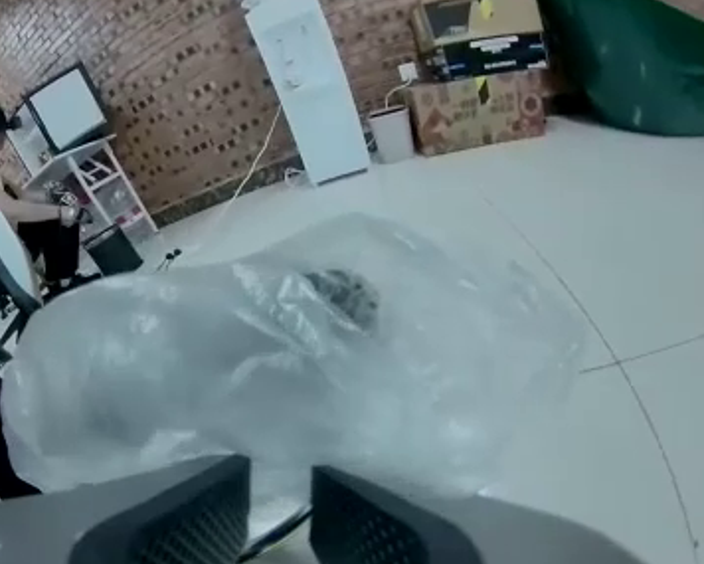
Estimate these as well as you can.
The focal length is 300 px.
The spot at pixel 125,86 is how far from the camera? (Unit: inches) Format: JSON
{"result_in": 54.1}
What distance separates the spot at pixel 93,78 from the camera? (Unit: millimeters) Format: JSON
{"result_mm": 1294}
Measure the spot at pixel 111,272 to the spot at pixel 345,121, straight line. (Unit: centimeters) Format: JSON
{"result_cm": 139.2}
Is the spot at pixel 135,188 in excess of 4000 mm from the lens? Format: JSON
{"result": false}
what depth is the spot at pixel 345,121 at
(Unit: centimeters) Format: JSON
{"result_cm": 128.9}
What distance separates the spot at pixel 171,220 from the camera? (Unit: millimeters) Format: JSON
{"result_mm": 1914}
